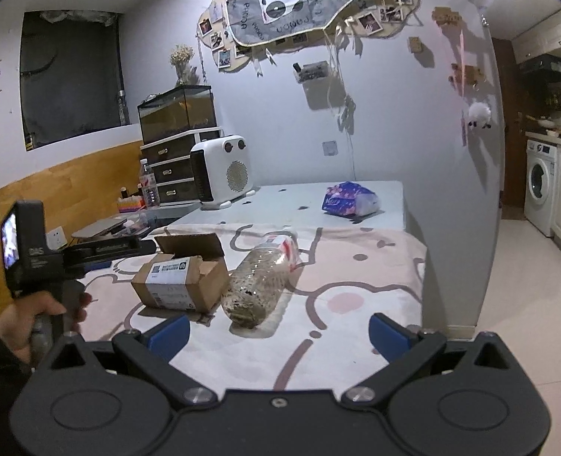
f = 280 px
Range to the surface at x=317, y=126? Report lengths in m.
1.004
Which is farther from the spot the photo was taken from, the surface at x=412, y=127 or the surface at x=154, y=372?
surface at x=412, y=127
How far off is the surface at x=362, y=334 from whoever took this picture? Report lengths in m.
0.278
